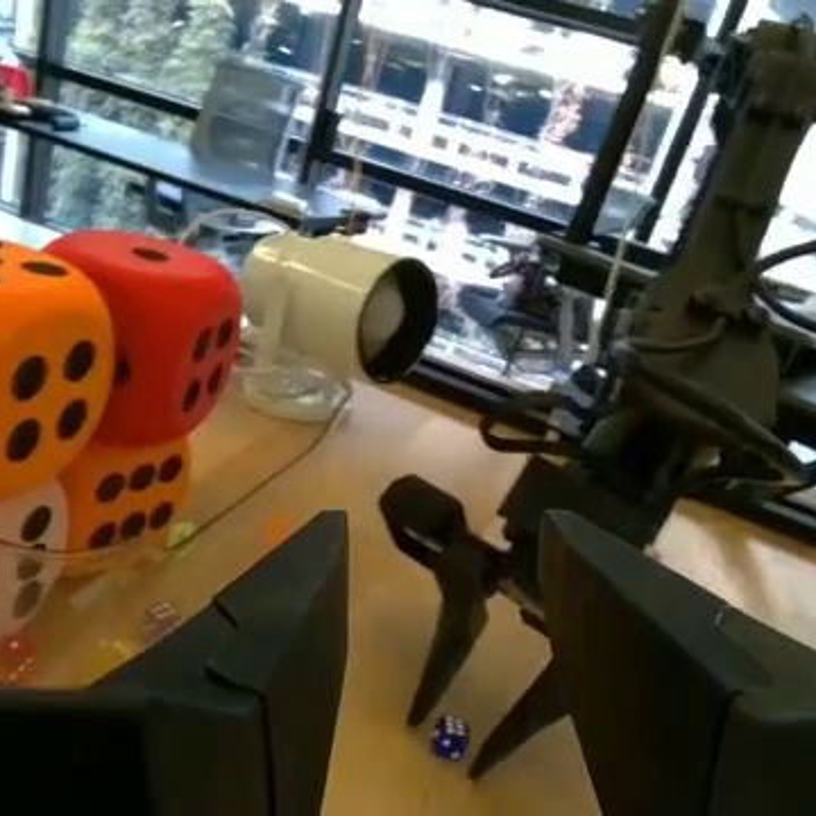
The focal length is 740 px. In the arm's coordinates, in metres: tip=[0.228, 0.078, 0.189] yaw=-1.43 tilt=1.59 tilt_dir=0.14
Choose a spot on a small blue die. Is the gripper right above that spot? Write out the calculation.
Small blue die: pixel (449, 728)
Spot straight below the gripper: below the image
Error right in the image ≈ 0.089 m
Error up in the image ≈ 0.198 m
Image right, in the arm's axes = (cos(yaw), sin(yaw)) = (cos(-1.43), sin(-1.43)) = (0.140, -0.990)
Image up, in the arm's axes = (-sin(yaw), cos(yaw)) = (0.990, 0.140)
Move = error right * image right + error up * image up = 0.089 * (0.140, -0.990) + 0.198 * (0.990, 0.140) = (0.208, -0.060) m
New position = tip + move = (0.228, 0.078) + (0.208, -0.060) = (0.436, 0.018) m
Distance to move = sqrt(0.208^2 + (-0.060)^2) = 0.216 m
Lined up (within 0.02 m)? 0.216 >= 0.02, so no
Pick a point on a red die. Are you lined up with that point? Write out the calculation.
Red die: pixel (168, 291)
Spot straight below the gripper: below the image
Error right in the image ≈ -0.097 m
Error up in the image ≈ 0.235 m
Image right, in the arm's axes = (cos(yaw), sin(yaw)) = (cos(-1.43), sin(-1.43)) = (0.140, -0.990)
Image up, in the arm's axes = (-sin(yaw), cos(yaw)) = (0.990, 0.140)
Move = error right * image right + error up * image up = -0.097 * (0.140, -0.990) + 0.235 * (0.990, 0.140) = (0.219, 0.129) m
New position = tip + move = (0.228, 0.078) + (0.219, 0.129) = (0.447, 0.207) m
Distance to move = sqrt(0.219^2 + 0.129^2) = 0.254 m
Lined up (within 0.02 m)? 0.254 >= 0.02, so no
